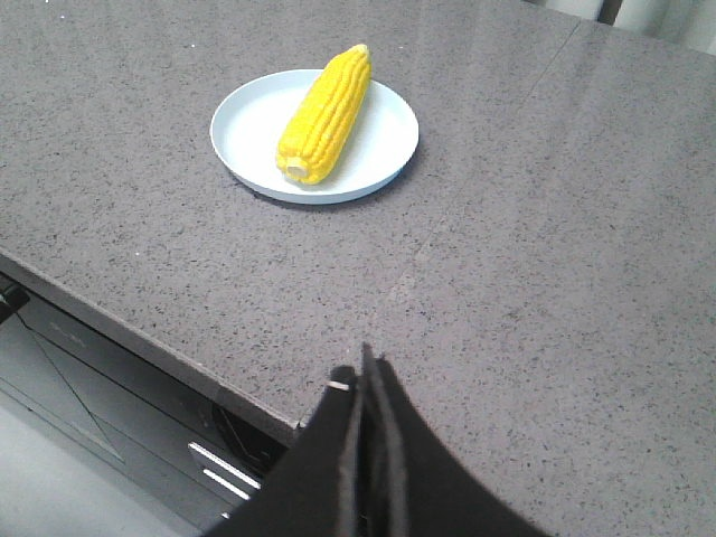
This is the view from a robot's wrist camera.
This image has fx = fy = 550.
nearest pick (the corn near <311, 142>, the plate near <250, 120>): the corn
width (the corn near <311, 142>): 46 mm
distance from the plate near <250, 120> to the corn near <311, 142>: 109 mm
